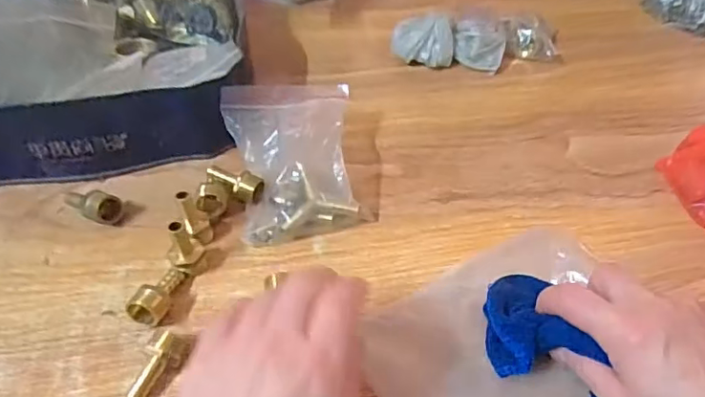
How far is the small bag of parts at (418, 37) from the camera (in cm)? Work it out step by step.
Edge pixels: (390, 40), (454, 40)
Physical size ~ 6.2 cm
Size in the image = 454 - 390 = 64 px
Focal length ~ 550 px
Depth = focal length * physical size / size in the image = 550 * 6.2 / 64 = 53.3 cm
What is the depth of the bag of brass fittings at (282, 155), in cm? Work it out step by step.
Edge pixels: (282, 85), (300, 238)
Physical size ~ 11.5 cm
Size in the image = sqrt((300 - 282)**2 + (238 - 85)**2) = 154 px
Depth = focal length * physical size / size in the image = 550 * 11.5 / 154 = 41.1 cm
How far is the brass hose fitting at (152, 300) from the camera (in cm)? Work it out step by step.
Edge pixels: (181, 269), (135, 321)
Physical size ~ 4.2 cm
Size in the image = sqrt((181 - 135)**2 + (321 - 269)**2) = 69 px
Depth = focal length * physical size / size in the image = 550 * 4.2 / 69 = 33.5 cm
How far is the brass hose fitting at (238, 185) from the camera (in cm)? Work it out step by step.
Edge pixels: (207, 167), (260, 195)
Physical size ~ 4.3 cm
Size in the image = sqrt((260 - 207)**2 + (195 - 167)**2) = 60 px
Depth = focal length * physical size / size in the image = 550 * 4.3 / 60 = 39.4 cm
